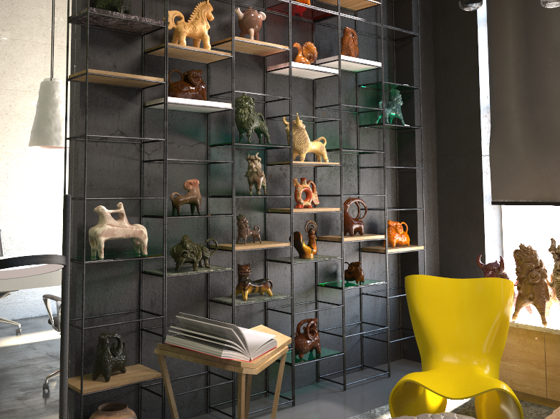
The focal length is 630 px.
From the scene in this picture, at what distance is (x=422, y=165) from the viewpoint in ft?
17.4

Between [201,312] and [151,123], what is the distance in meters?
1.27

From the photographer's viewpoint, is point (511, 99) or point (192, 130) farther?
point (511, 99)

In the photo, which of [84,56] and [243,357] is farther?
[84,56]

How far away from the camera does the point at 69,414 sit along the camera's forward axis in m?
3.66

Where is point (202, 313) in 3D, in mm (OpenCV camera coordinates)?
(-504, 668, 4175)

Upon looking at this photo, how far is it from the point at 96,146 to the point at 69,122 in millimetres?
205

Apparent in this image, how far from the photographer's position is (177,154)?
158 inches

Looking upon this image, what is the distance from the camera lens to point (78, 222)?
3.58 metres

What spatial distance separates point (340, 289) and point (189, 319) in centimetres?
189

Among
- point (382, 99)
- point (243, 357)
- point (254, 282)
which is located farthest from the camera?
point (382, 99)

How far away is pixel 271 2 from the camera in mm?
4518

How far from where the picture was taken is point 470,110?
17.5 ft

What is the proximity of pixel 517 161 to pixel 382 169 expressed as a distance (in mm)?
1055

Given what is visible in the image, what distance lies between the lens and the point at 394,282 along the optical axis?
549cm

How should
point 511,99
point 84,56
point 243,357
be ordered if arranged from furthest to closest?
point 511,99
point 84,56
point 243,357

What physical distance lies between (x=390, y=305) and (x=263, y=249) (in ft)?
5.75

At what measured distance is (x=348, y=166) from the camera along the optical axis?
5.10 m

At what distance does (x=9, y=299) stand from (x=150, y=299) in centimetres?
83

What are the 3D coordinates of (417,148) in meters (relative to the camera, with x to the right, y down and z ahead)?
(1.17, -0.52, 5.40)

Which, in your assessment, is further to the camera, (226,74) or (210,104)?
(226,74)

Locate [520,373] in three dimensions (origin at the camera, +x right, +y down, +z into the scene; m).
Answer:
(1.61, 1.09, 4.46)

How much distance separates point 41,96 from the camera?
3.47 m
